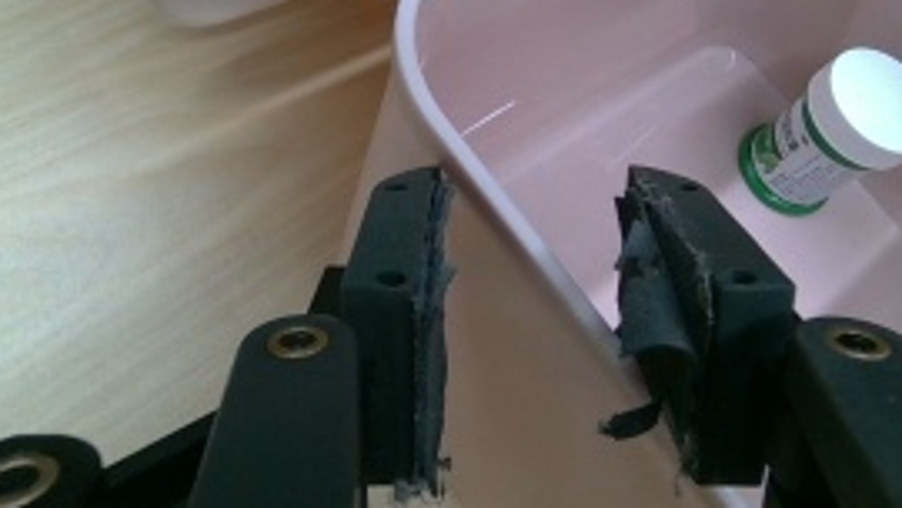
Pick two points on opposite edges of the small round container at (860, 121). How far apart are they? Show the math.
True size ≈ 3.3 cm
Edges: (808, 90), (861, 176)
Apparent size = √((861 - 808)² + (176 - 90)²) = 101 px
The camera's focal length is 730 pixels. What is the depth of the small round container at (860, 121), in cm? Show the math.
Depth = focal length × true size / apparent size = 730 × 3.3 / 101 = 23.9 cm
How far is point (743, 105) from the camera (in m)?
0.295
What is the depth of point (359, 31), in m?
0.260
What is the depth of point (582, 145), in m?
0.264
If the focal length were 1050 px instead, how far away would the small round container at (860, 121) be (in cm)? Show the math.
Depth = focal length × true size / apparent size = 1050 × 3.3 / 101 = 34.3 cm
